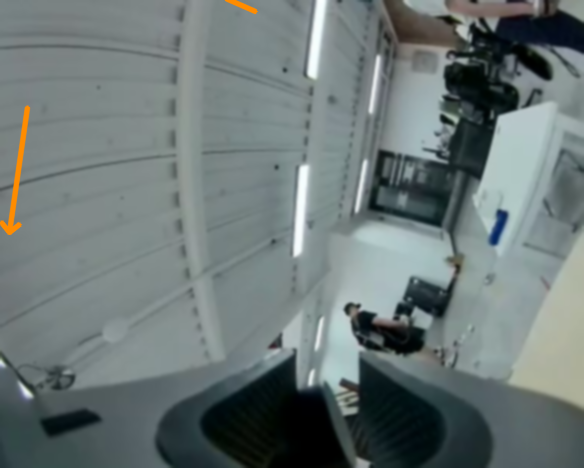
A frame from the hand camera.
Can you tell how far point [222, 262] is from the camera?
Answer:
Estimated at 2.49 m.
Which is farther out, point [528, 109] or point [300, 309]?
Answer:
Point [300, 309], it's more distant.
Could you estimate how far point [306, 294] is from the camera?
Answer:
Maybe 4.46 m.
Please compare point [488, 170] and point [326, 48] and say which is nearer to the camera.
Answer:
It looks like point [488, 170] is nearer.
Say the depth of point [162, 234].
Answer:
Depth: 1.85 m.
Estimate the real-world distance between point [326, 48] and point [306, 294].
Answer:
Best guess: 4.26 m.
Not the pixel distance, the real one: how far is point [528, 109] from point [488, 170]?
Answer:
~0.55 m
